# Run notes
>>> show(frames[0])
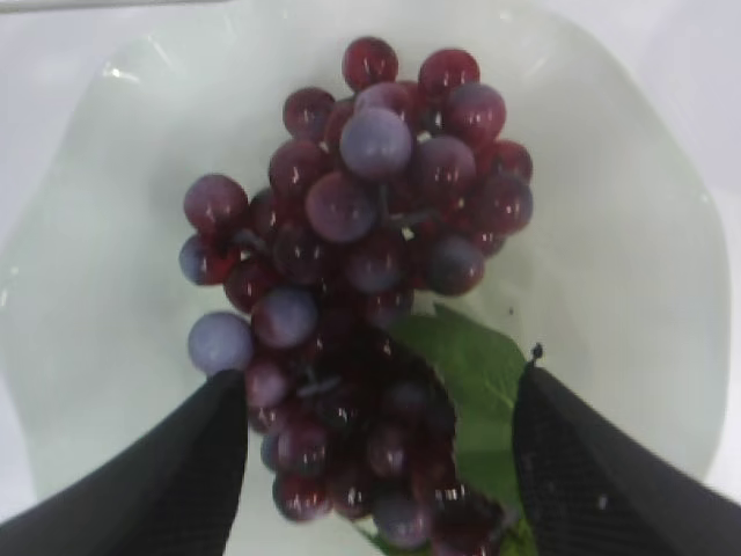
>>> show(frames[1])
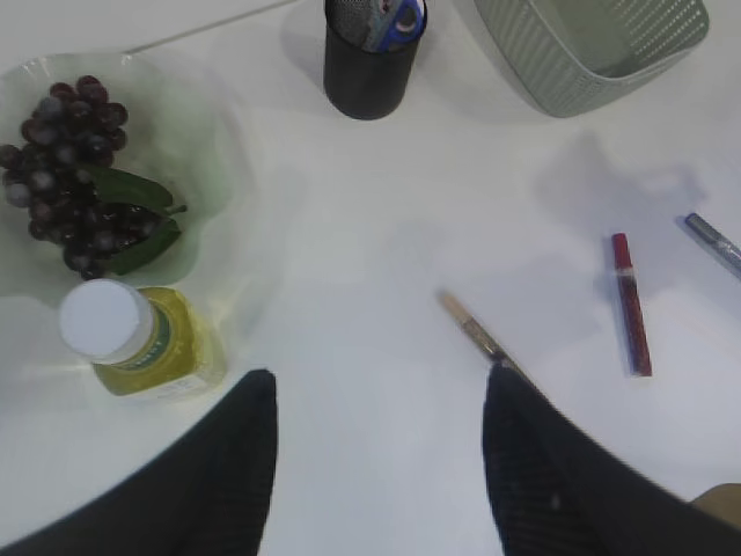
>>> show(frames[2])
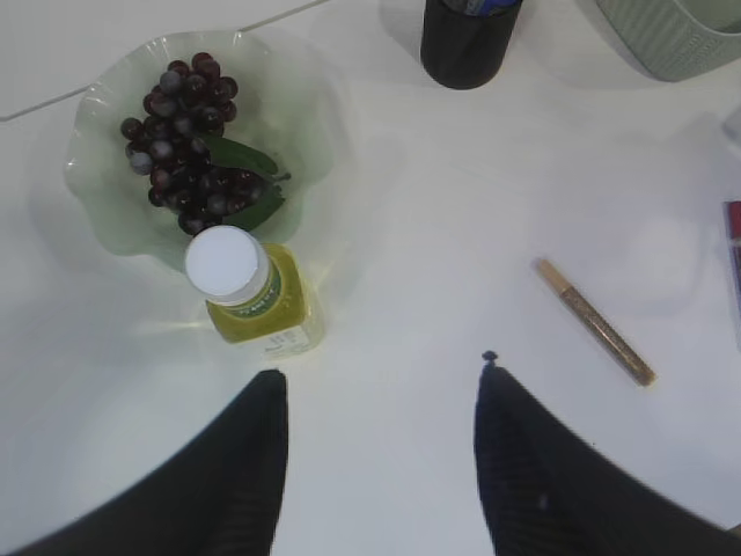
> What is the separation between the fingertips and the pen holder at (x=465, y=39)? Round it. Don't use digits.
Seventeen inches.
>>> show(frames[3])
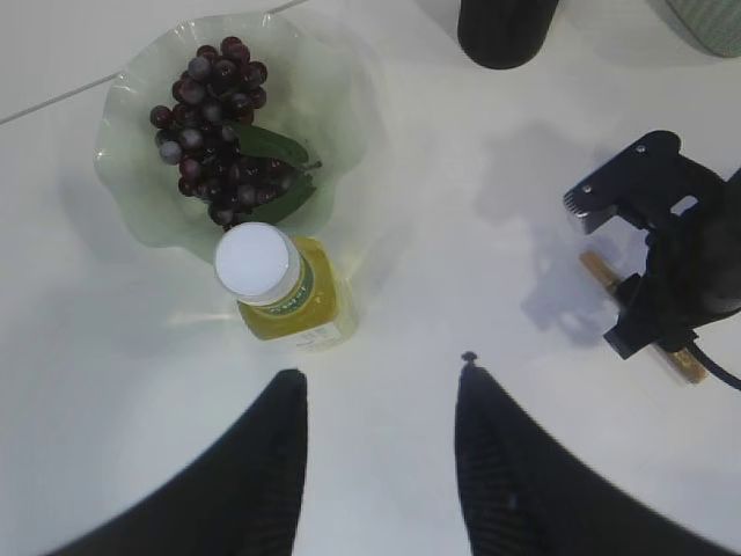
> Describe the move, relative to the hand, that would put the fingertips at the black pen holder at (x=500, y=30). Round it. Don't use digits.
Four inches to the right, then three inches up, then sixteen inches forward.
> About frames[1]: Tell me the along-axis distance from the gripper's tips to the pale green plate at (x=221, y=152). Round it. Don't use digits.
Fifteen inches.
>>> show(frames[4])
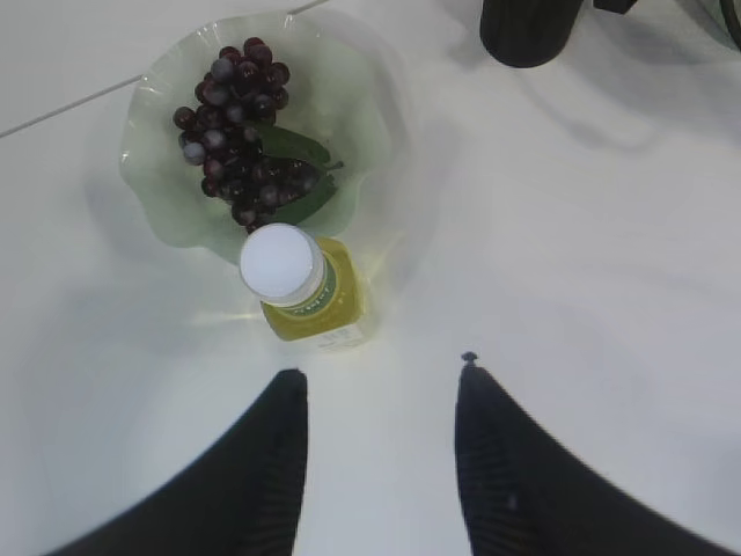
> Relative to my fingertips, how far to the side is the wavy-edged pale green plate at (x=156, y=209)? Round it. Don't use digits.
Seven inches to the left.
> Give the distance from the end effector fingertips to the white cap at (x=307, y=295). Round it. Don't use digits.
Seven inches.
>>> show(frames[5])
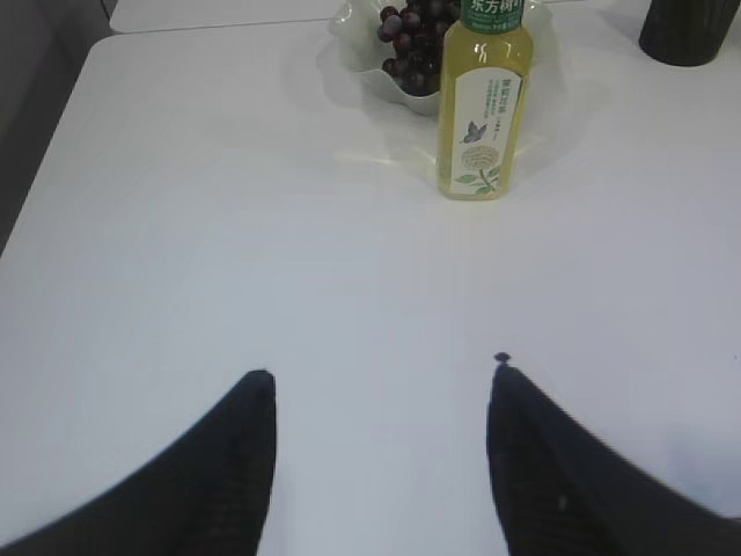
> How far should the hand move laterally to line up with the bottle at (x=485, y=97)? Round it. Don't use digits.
Three inches to the right.
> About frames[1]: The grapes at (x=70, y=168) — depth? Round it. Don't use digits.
Seventeen inches.
